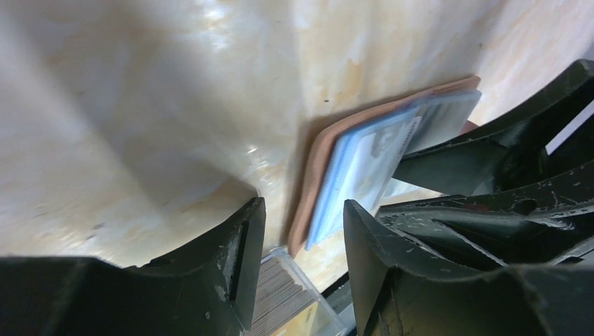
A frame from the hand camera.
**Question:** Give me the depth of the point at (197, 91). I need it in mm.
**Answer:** 92

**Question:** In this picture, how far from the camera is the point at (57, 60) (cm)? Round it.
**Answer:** 7

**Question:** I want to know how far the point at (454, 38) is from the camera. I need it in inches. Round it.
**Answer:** 7

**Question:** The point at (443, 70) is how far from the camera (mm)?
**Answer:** 184

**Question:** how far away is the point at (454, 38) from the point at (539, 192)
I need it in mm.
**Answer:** 93

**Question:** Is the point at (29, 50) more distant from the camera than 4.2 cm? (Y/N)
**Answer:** Y

